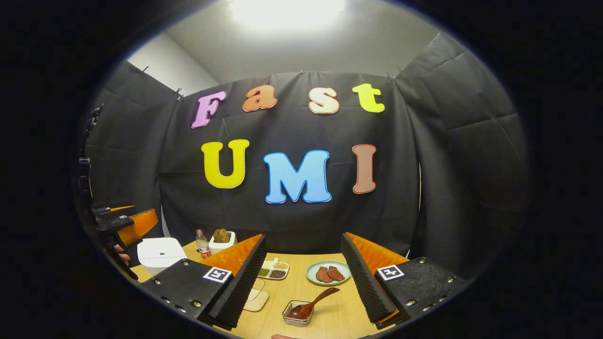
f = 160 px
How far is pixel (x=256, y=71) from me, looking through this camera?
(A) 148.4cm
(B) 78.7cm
A
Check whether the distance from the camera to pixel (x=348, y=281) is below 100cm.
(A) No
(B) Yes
B
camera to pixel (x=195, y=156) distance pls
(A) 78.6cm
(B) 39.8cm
A
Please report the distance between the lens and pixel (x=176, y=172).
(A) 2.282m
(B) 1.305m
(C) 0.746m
C
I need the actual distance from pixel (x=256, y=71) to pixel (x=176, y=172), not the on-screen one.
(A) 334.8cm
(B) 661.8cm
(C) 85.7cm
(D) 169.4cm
D
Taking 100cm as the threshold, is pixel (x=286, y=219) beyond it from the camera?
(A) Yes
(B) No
B
